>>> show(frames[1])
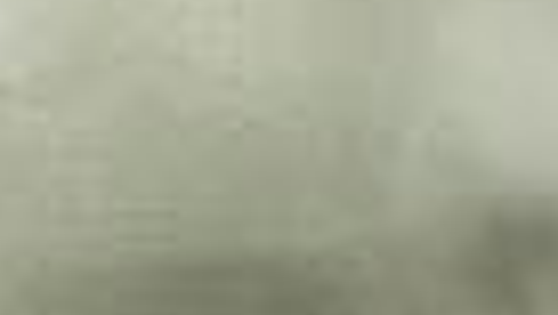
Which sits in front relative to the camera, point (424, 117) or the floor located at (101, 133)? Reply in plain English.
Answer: I'd say the floor located at (101, 133).
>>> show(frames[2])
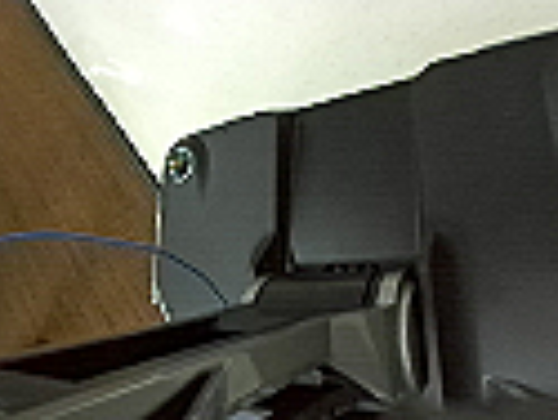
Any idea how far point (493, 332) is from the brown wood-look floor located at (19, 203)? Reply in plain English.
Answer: It comes to 1.590 meters.
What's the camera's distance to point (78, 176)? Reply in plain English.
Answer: Its depth is about 1.259 meters.
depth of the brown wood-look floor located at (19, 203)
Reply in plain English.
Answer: Approximately 1.483 meters.
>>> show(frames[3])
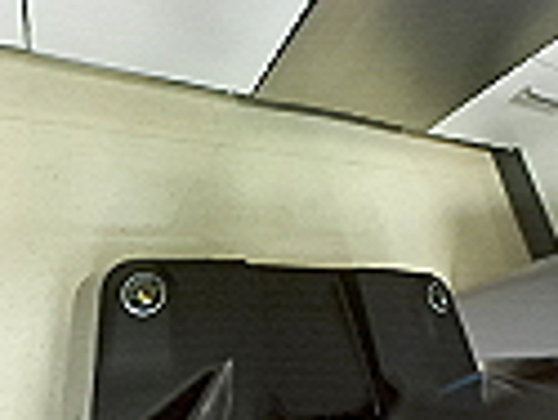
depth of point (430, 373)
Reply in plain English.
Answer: About 0.681 meters from the camera.
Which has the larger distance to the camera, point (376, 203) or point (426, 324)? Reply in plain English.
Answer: Point (376, 203) is further away.
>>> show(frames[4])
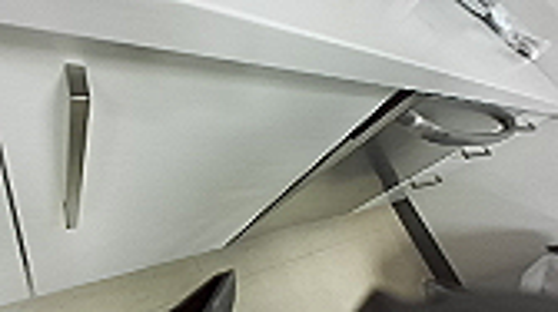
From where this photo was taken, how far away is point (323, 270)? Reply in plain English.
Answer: It's about 1.231 meters away.
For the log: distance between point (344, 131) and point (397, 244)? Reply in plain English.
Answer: ~1.257 meters
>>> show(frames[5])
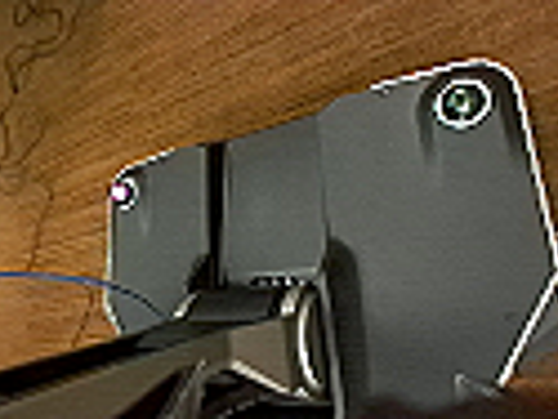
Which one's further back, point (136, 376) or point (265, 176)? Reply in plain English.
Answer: Point (265, 176) is deeper.
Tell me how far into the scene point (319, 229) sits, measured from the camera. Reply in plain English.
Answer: Approximately 0.553 meters.
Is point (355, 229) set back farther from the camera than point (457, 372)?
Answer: yes
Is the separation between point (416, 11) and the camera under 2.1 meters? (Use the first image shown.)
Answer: yes
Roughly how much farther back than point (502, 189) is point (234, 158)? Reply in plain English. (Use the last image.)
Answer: 0.234 meters more distance.
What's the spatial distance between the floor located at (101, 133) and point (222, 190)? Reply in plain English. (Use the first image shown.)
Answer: Somewhere around 0.125 meters.
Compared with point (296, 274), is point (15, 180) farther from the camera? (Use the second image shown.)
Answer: yes
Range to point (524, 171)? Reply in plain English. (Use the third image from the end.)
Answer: 1.502 meters, roughly.
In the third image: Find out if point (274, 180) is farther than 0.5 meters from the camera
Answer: yes
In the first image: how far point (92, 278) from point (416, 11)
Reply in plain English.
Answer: About 0.527 meters.
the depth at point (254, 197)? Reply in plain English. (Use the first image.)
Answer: Maybe 0.717 meters.
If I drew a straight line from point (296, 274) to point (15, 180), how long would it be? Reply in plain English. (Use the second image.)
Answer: That's roughly 1.488 meters.
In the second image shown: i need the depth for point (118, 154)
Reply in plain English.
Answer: 1.129 meters from the camera.
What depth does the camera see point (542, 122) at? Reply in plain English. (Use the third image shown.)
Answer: Roughly 1.359 meters from the viewpoint.
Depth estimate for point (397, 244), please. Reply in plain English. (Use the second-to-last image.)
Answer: Depth: 1.560 meters.
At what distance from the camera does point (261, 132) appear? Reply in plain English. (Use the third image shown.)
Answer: Somewhere near 1.121 meters.
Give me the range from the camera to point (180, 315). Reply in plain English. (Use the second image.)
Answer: Somewhere near 0.591 meters.
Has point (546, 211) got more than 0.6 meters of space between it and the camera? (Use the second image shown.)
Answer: no
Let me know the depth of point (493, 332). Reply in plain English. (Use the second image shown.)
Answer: Estimated at 0.372 meters.
